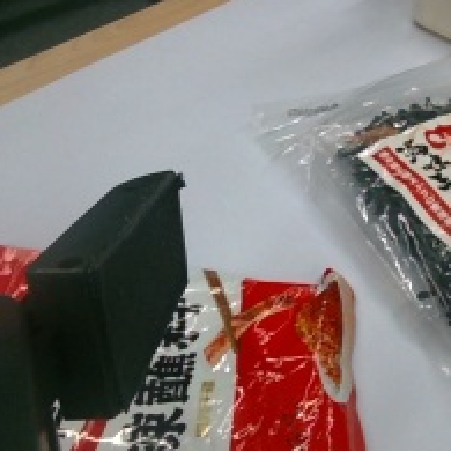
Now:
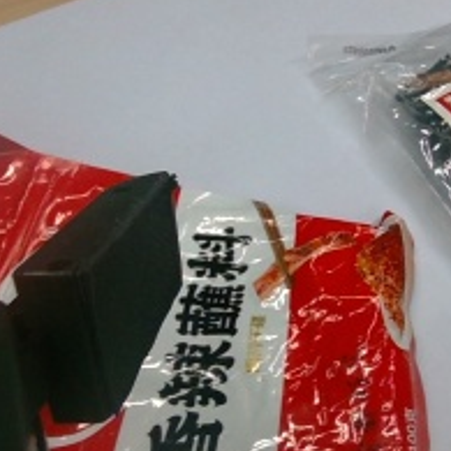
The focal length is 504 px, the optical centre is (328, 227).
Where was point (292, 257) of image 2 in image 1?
[238, 323]
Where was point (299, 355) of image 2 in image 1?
[245, 415]
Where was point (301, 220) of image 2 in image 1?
[247, 286]
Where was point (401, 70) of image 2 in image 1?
[339, 130]
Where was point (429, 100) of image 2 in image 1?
[365, 157]
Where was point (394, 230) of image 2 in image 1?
[332, 287]
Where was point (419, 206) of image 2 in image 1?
[357, 262]
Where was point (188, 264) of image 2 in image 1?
hidden
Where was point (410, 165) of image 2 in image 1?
[348, 222]
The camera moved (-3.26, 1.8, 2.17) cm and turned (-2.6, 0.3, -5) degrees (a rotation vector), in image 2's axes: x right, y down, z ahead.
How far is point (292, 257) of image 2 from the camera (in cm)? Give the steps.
Match in image 1: (238, 323)
Lens distortion: small
Without the rotation = (238, 323) rotated by (2.6, -0.3, 5) degrees = (229, 291)
Disparity in x = 229 - 292 = -63 px
Pixels from centre = 229 - 328 = -99 px
Depth = (focal length * move right - pixels from centre * move ahead) / disparity = (504 * (-3.26) - (-99) * 2.17) / (-63) = (-1643.04 - (-214.83)) / (-63) = -1428.21 / (-63) = 22.7 cm
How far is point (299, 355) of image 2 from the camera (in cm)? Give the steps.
Match in image 1: (245, 415)
Lens distortion: small
Without the rotation = (245, 415) rotated by (2.6, -0.3, 5) degrees = (229, 382)
Disparity in x = 229 - 299 = -70 px
Pixels from centre = 229 - 328 = -99 px
Depth = (focal length * move right - pixels from centre * move ahead) / disparity = (504 * (-3.26) - (-99) * 2.17) / (-70) = (-1643.04 - (-214.83)) / (-70) = -1428.21 / (-70) = 20.4 cm
